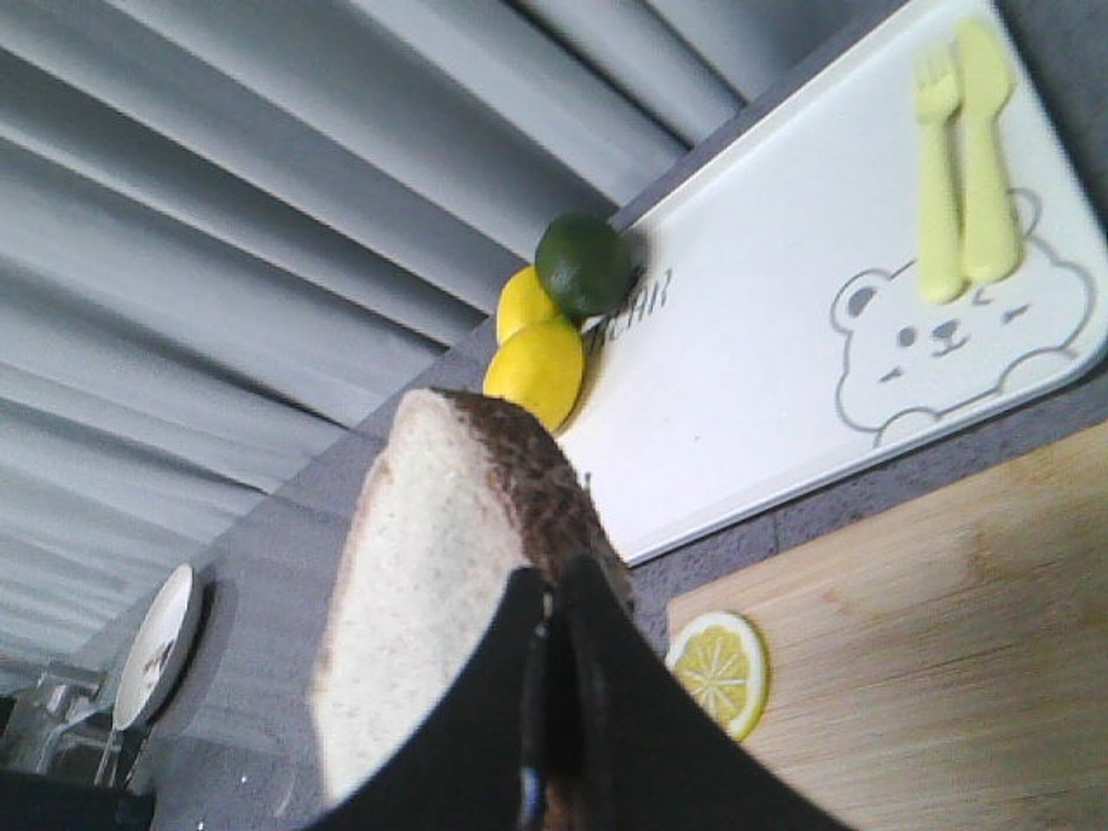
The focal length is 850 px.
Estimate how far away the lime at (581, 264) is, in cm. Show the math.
Physical span ≈ 7.2 cm
Endpoints: (546, 229), (619, 302)
Span in pixels = √((619 − 546)² + (302 − 229)²) = 103 px
Depth = focal length × physical span / span in pixels = 850 × 7.2 / 103 = 59.4 cm
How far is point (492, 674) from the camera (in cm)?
8.4
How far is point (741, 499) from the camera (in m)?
0.420
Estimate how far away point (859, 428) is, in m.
0.384
